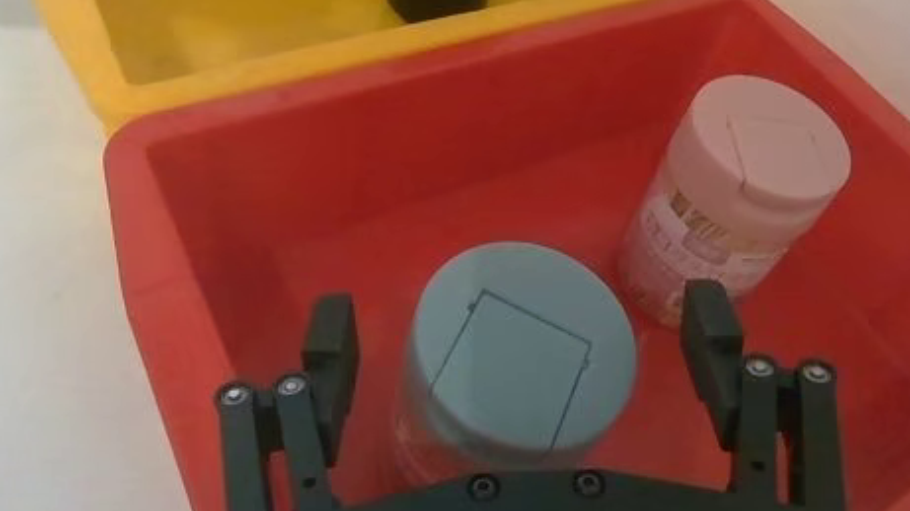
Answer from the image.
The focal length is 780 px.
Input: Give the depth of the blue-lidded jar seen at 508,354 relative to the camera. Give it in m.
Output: I'd say 0.161 m.
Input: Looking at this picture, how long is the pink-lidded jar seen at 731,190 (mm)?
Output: 85 mm.
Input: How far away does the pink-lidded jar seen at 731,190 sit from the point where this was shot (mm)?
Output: About 215 mm.
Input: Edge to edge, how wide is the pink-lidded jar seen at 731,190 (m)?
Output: 0.046 m
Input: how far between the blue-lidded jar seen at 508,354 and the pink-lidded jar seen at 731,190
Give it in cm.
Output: Best guess: 8.8 cm.
